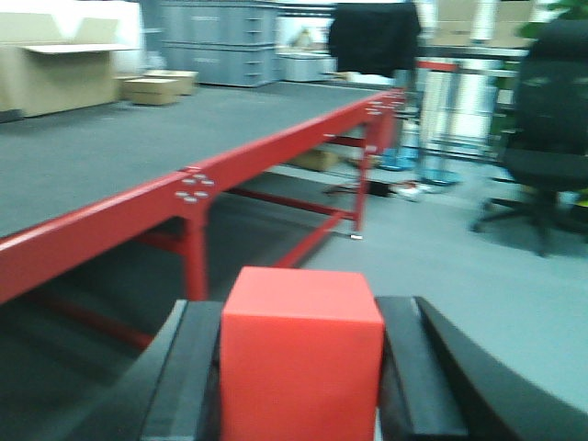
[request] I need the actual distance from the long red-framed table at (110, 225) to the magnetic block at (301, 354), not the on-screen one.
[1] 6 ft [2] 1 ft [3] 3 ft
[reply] [3] 3 ft
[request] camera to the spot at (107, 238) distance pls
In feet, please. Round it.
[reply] 3 ft
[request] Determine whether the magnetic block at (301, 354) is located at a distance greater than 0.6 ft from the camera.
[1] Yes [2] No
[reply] [2] No
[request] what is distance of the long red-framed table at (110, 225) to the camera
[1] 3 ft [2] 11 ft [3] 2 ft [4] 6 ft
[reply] [1] 3 ft
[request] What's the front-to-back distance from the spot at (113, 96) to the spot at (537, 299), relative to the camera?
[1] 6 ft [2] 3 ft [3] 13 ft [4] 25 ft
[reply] [2] 3 ft
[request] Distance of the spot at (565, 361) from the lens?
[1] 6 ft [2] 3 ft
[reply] [1] 6 ft
